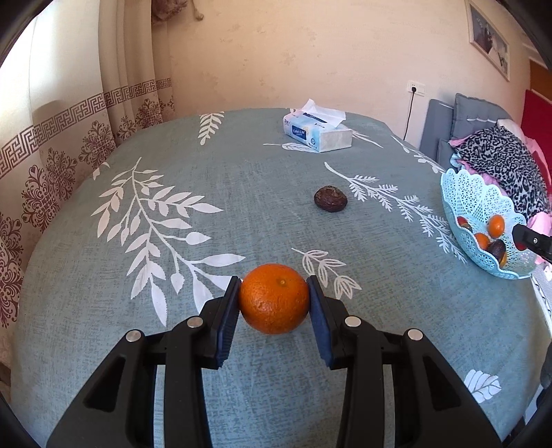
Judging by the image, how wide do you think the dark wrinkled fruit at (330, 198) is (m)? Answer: About 0.038 m.
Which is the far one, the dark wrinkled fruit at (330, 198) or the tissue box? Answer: The tissue box.
